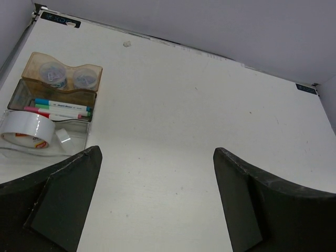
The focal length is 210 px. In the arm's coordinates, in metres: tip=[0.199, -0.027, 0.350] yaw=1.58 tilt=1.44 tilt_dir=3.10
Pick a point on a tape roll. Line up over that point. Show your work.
Tape roll: pixel (26, 131)
Where the gripper would land: (108, 216)
Error right in the image ≈ -0.172 m
Error up in the image ≈ 0.120 m
Image right, in the arm's axes = (cos(yaw), sin(yaw)) = (cos(1.58), sin(1.58)) = (-0.009, 1.000)
Image up, in the arm's axes = (-sin(yaw), cos(yaw)) = (-1.000, -0.009)
Move = error right × image right + error up × image up = -0.172 × (-0.009, 1.000) + 0.120 × (-1.000, -0.009) = (-0.118, -0.173) m
Goal = tip + move = (0.199, -0.027) + (-0.118, -0.173) = (0.081, -0.200) m
Length of the move = √((-0.118)² + (-0.173)²) = 0.209 m
Lined up already (within 0.02 m)? 0.209 ≥ 0.02, so no
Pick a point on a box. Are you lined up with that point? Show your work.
Box: pixel (78, 97)
Where the gripper would land: (108, 216)
Error right in the image ≈ -0.109 m
Error up in the image ≈ 0.250 m
Image right, in the arm's axes = (cos(yaw), sin(yaw)) = (cos(1.58), sin(1.58)) = (-0.009, 1.000)
Image up, in the arm's axes = (-sin(yaw), cos(yaw)) = (-1.000, -0.009)
Move = error right × image right + error up × image up = -0.109 × (-0.009, 1.000) + 0.250 × (-1.000, -0.009) = (-0.249, -0.111) m
Goal = tip + move = (0.199, -0.027) + (-0.249, -0.111) = (-0.050, -0.138) m
Length of the move = √((-0.249)² + (-0.111)²) = 0.273 m
Lined up (within 0.02 m)? 0.273 ≥ 0.02, so no
